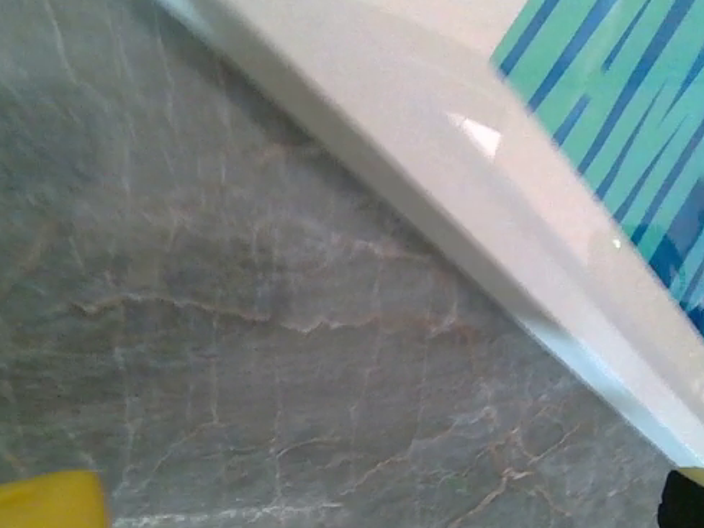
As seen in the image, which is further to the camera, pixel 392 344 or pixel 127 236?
pixel 392 344

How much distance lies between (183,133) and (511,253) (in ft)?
0.331

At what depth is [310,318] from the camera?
0.465 ft

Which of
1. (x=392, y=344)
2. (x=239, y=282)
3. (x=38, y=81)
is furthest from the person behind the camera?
(x=392, y=344)

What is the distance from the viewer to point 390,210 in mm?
148

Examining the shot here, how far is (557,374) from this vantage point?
192mm

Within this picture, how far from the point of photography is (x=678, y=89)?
195 mm

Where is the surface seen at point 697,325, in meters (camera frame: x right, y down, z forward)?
(0.140, 0.025, 0.222)

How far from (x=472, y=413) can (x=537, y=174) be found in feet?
0.251

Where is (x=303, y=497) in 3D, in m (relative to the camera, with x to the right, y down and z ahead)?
(-0.013, 0.063, 0.150)

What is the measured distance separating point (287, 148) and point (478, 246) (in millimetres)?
65

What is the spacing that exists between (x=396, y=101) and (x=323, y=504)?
10.9 cm

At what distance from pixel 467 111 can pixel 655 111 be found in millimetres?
83

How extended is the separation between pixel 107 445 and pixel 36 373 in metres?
0.022

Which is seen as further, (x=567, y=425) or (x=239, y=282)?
(x=567, y=425)

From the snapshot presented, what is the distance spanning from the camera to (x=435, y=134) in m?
0.150

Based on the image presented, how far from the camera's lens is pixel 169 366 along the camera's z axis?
0.127 m

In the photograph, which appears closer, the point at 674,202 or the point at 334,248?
the point at 334,248

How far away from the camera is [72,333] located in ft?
0.380

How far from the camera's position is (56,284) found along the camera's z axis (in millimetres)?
113

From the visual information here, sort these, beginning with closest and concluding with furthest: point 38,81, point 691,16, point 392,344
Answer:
point 38,81, point 392,344, point 691,16

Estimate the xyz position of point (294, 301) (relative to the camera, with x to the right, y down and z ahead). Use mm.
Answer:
(-14, 9, 139)

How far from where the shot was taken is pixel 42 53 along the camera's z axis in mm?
106
